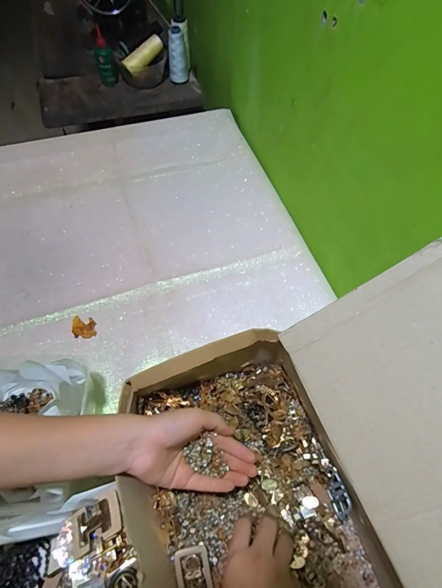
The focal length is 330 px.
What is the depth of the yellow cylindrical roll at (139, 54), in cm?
81.2
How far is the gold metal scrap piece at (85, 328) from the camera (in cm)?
51.2
